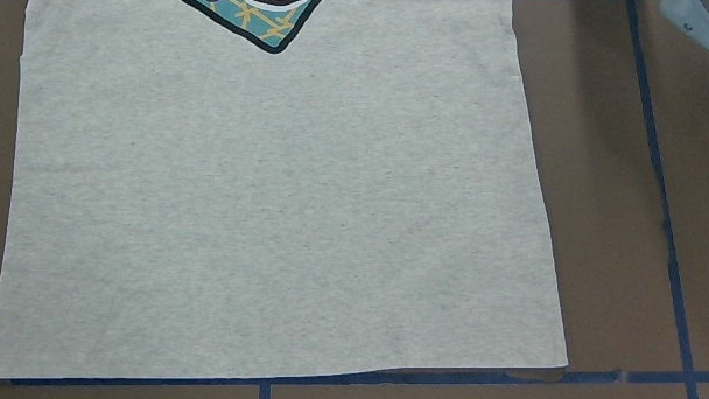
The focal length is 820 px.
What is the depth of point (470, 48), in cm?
87.3
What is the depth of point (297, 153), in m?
0.83
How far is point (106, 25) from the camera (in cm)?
88.1
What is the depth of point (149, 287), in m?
0.78
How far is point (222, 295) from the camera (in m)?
0.78
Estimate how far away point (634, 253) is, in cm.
79.9
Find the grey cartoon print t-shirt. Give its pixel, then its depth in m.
(272, 113), 0.845 m
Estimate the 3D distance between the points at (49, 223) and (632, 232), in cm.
57.6
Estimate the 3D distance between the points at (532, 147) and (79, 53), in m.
0.48
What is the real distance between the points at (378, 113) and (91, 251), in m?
0.32
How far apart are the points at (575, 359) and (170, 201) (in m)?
0.41
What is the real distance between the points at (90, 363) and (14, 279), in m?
0.11
